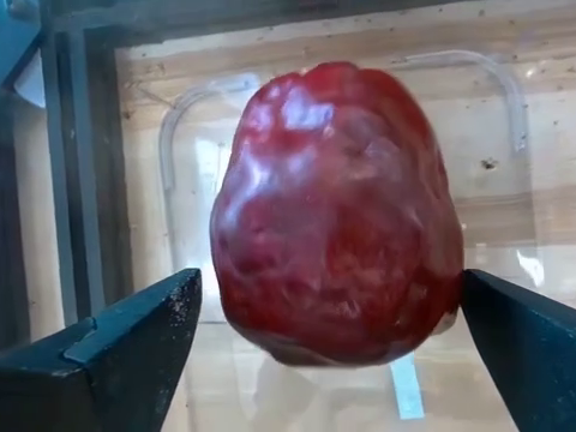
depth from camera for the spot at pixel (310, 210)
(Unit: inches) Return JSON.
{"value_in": 3.3}
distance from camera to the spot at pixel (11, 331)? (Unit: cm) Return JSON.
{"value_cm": 18.1}
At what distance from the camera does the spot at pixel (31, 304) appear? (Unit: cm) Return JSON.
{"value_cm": 18.7}
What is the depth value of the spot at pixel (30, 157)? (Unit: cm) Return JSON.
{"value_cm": 18.4}
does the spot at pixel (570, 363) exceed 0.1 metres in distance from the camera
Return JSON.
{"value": false}
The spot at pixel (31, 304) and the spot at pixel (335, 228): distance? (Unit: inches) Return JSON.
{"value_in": 6.8}
